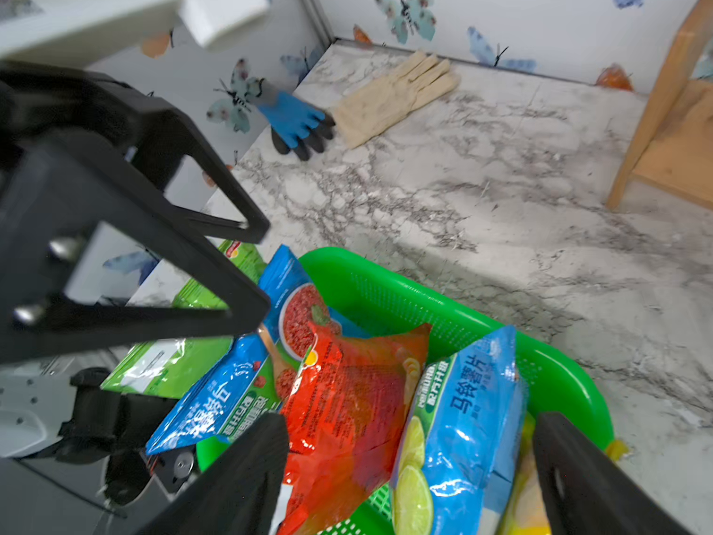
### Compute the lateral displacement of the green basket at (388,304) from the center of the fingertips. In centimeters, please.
Around 2 cm to the left.

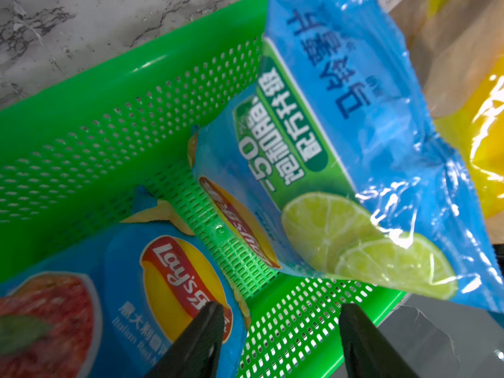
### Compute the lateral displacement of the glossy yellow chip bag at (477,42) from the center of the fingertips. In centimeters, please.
Around 8 cm to the right.

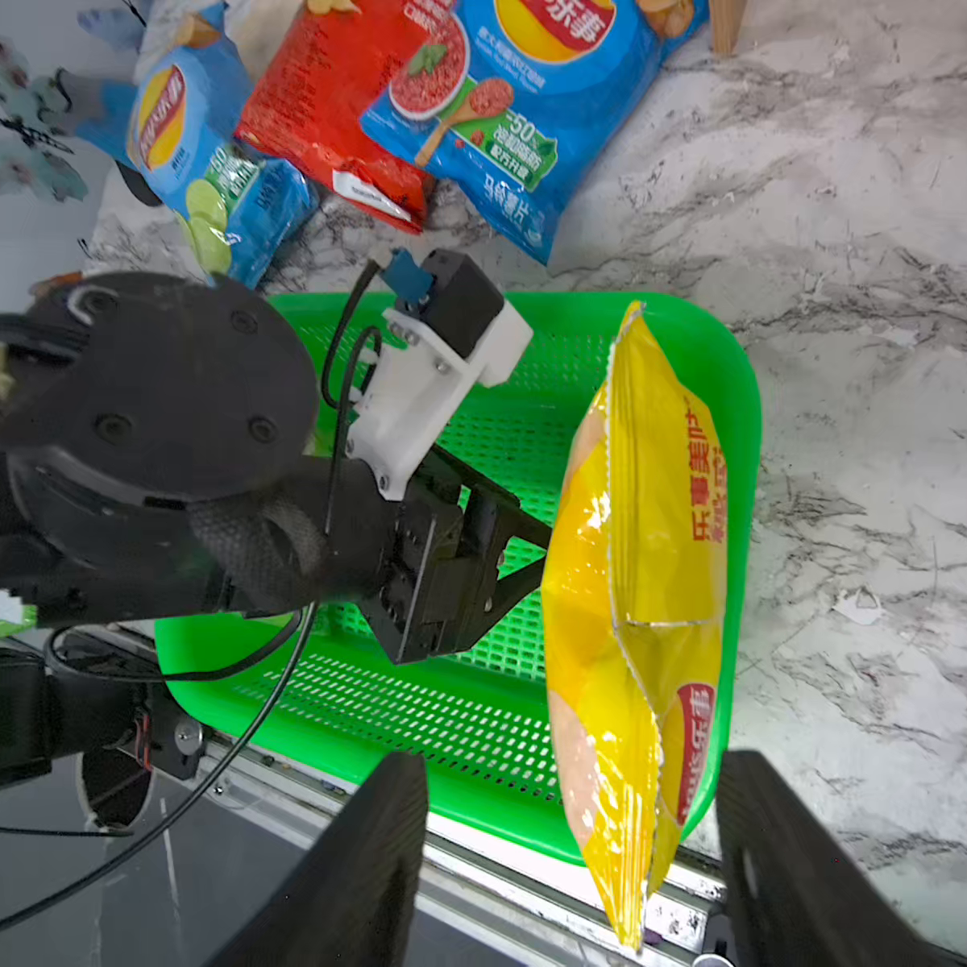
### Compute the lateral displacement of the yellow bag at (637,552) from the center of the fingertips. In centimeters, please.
Around 2 cm to the right.

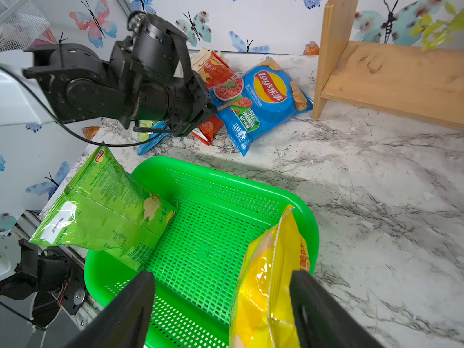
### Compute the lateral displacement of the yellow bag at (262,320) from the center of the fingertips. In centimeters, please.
Around 4 cm to the right.

